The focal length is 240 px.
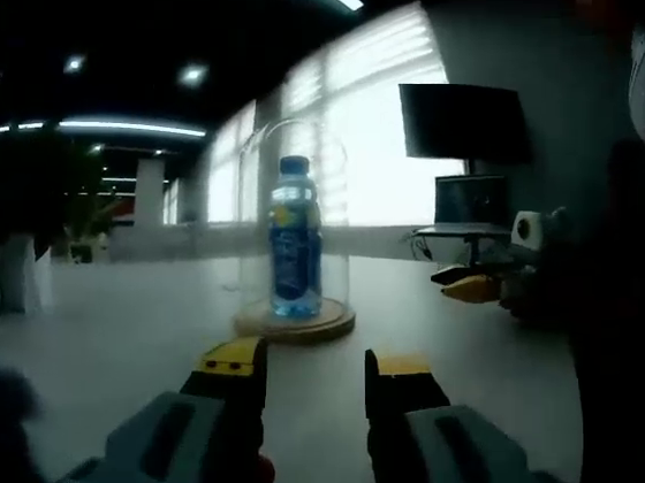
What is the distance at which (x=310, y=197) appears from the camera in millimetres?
304

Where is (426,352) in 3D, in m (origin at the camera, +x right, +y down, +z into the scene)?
(0.110, 0.118, 0.222)

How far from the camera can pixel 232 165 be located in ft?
11.085

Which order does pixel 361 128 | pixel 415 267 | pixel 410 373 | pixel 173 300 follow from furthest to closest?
pixel 361 128 → pixel 415 267 → pixel 173 300 → pixel 410 373

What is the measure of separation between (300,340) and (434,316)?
8.00 inches

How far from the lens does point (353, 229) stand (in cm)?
185.8

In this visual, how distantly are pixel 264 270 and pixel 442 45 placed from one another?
74.59 inches

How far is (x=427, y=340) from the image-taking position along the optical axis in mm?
250

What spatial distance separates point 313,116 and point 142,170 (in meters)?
4.102

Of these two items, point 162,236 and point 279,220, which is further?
point 162,236

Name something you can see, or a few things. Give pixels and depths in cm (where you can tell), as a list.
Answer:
- table (124, 329)
- Mizone bottle (295, 238): 29.6 cm

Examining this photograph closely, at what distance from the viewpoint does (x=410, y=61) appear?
4.489 ft

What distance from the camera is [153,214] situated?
4139mm

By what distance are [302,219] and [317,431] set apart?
23.1 centimetres

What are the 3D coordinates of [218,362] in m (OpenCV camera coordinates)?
(-0.042, 0.049, 0.084)

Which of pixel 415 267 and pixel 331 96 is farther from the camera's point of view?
pixel 331 96

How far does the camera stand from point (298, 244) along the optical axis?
29.7cm

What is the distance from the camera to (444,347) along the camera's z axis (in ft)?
0.741
